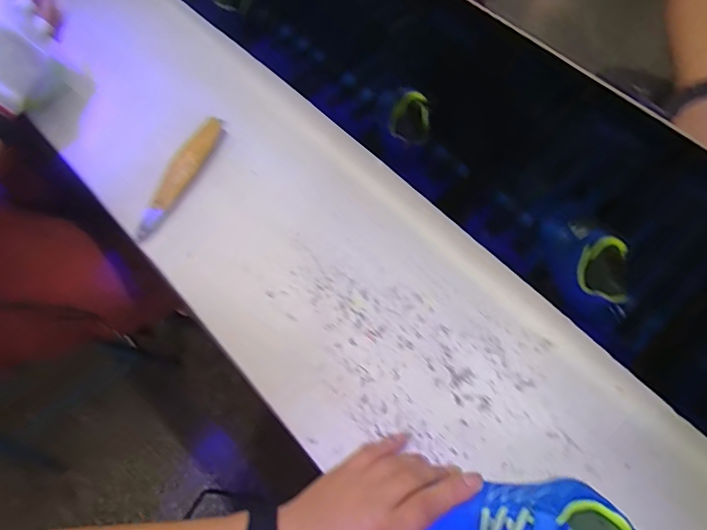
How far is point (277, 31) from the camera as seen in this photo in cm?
70.2

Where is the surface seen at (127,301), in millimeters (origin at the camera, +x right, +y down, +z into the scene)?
(-338, 54, 702)

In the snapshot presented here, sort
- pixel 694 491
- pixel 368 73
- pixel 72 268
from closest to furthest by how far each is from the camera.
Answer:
pixel 694 491, pixel 72 268, pixel 368 73

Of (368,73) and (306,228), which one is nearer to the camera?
(306,228)

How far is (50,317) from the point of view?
65.2 cm

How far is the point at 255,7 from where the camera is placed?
2.259ft

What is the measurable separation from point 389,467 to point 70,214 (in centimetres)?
62.7

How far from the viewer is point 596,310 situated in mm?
509

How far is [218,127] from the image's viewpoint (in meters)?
0.539

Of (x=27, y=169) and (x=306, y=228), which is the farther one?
(x=27, y=169)

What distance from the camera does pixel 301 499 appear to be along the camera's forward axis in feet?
1.224

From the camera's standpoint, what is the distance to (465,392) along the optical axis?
44.4 cm

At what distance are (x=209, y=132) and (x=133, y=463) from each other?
35.78 inches

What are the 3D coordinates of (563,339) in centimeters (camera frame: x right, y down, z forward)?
(19.8, 7.0, 46.8)

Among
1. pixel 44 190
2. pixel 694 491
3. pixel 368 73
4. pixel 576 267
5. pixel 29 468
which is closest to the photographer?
pixel 694 491

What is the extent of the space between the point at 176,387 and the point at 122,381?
13.0cm

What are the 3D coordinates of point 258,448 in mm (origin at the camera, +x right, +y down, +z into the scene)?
(-222, 429, 1115)

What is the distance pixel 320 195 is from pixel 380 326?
0.156m

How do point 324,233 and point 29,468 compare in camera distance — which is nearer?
point 324,233

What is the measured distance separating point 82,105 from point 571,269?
60.9cm

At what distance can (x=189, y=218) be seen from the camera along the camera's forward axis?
0.510 metres

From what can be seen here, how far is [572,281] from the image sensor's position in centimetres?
52.3

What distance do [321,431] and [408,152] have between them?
0.343 m
